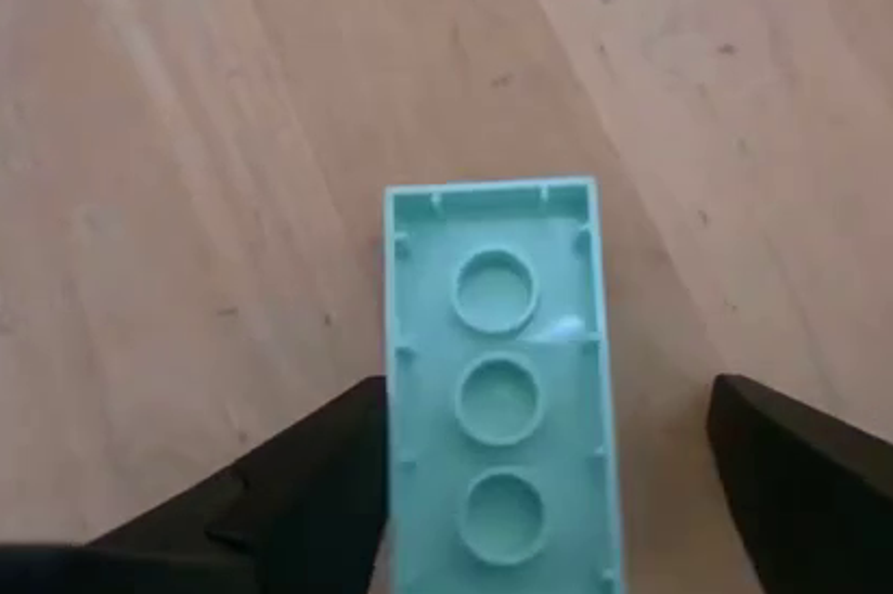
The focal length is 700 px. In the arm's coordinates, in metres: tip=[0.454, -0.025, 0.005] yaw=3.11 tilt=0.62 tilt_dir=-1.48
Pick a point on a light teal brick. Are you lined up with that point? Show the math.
Light teal brick: pixel (499, 404)
Where the gripper would land, going straight down: (552, 401)
Error right in the image ≈ -0.008 m
Error up in the image ≈ -0.001 m
Image right, in the arm's axes = (cos(yaw), sin(yaw)) = (cos(3.11), sin(3.11)) = (-1.000, 0.032)
Image up, in the arm's axes = (-sin(yaw), cos(yaw)) = (-0.032, -1.000)
Move = error right * image right + error up * image up = -0.008 * (-1.000, 0.032) + (-0.001) * (-0.032, -1.000) = (0.008, 0.001) m
New position = tip + move = (0.454, -0.025) + (0.008, 0.001) = (0.462, -0.024) m
Length of the move = sqrt(0.008^2 + 0.001^2) = 0.008 m
Lined up (within 0.02 m)? 0.008 < 0.02, so yes
